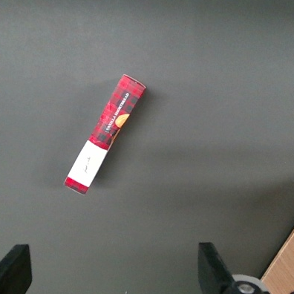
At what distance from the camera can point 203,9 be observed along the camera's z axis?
1.668ft

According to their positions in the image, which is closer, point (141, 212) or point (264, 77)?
point (264, 77)

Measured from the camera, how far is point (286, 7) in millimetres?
516

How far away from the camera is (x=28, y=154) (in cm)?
55.0

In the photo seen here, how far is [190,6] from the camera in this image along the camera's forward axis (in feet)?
1.661

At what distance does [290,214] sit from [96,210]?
0.407 metres

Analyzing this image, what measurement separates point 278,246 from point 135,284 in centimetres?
32.4

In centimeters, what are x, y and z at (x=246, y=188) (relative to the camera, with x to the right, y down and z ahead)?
(20.1, 8.4, 59.3)

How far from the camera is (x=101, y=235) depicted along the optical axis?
597 mm

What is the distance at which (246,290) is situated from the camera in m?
0.097

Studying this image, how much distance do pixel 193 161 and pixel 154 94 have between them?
0.500 feet

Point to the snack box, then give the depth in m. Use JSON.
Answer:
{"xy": [105, 135], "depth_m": 0.470}

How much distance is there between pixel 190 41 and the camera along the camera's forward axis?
0.520 meters

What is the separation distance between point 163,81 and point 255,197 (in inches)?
11.98

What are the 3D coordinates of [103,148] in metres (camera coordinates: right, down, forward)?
(-0.074, 0.003, 0.480)

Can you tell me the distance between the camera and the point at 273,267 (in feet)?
2.014

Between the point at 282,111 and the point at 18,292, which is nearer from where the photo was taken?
the point at 18,292

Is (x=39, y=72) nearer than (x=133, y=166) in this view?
Yes
